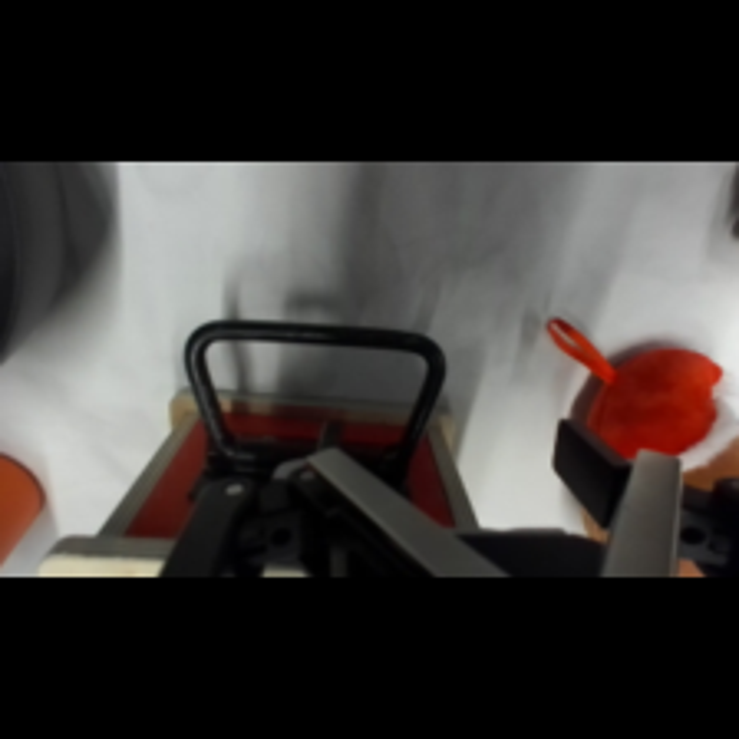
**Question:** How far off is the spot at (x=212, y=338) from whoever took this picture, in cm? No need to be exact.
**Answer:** 15 centimetres.

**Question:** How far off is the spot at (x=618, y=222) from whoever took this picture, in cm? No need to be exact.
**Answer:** 19 centimetres.

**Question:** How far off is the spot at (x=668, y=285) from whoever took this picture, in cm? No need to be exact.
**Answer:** 21 centimetres.

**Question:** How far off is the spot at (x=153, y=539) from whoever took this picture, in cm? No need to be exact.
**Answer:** 13 centimetres.

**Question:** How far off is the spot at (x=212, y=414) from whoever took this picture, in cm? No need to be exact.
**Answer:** 16 centimetres.

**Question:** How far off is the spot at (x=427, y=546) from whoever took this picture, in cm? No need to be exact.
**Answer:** 8 centimetres.

